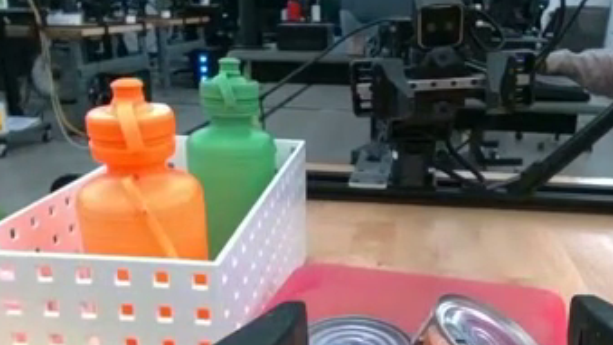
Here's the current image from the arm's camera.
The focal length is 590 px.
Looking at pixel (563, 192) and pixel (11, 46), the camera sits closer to pixel (563, 192).
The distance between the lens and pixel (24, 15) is 4.141 meters.
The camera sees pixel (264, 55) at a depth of 1.242 meters.
